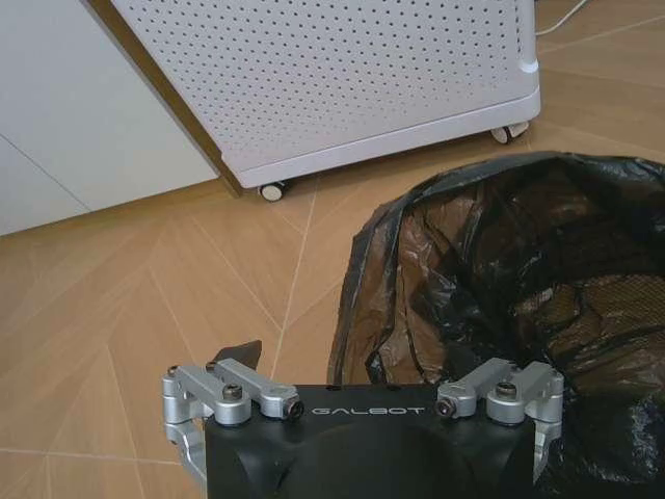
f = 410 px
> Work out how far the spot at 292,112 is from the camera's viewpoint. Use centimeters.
67.9 cm
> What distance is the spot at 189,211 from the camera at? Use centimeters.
97.1 cm
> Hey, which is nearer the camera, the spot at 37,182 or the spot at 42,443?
the spot at 42,443
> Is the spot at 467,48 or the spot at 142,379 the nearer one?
the spot at 467,48
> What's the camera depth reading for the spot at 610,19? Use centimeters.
80.3 cm
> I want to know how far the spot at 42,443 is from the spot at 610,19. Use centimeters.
131.9 cm
